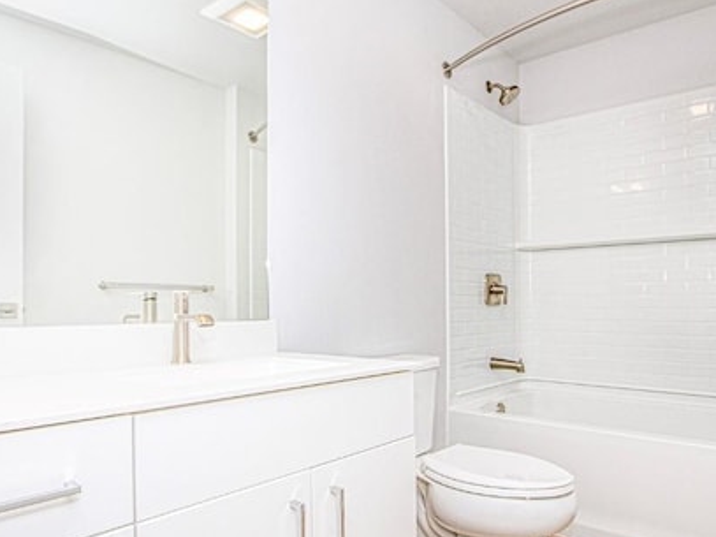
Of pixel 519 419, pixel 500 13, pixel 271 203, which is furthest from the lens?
pixel 500 13

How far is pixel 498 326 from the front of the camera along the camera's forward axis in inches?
113

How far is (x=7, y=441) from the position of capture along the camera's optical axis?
0.78m

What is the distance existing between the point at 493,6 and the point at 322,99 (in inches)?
47.5

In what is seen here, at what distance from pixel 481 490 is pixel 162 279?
1.10 m

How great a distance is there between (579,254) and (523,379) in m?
0.75

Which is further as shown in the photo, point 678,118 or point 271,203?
point 678,118

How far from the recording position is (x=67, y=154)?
1.38 metres

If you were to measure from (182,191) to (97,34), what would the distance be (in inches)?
17.1

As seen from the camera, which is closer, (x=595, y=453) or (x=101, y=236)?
(x=101, y=236)

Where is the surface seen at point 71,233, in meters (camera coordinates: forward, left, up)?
(1.36, 0.69, 0.08)

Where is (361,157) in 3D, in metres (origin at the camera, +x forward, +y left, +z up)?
(2.09, -0.02, 0.42)

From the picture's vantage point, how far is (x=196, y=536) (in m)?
0.97

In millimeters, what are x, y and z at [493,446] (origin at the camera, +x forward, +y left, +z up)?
(2327, -592, -774)

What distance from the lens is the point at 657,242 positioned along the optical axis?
2.66m

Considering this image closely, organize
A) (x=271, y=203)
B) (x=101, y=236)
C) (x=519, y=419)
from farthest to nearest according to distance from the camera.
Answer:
(x=519, y=419)
(x=271, y=203)
(x=101, y=236)

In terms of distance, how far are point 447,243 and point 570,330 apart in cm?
97

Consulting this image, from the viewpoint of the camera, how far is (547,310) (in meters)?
3.02

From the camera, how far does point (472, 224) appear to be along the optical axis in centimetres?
271

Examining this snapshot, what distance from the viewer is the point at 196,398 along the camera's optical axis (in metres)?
0.97

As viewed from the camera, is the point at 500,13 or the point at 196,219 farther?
the point at 500,13

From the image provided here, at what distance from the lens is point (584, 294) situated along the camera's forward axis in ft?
9.50

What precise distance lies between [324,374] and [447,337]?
136 centimetres
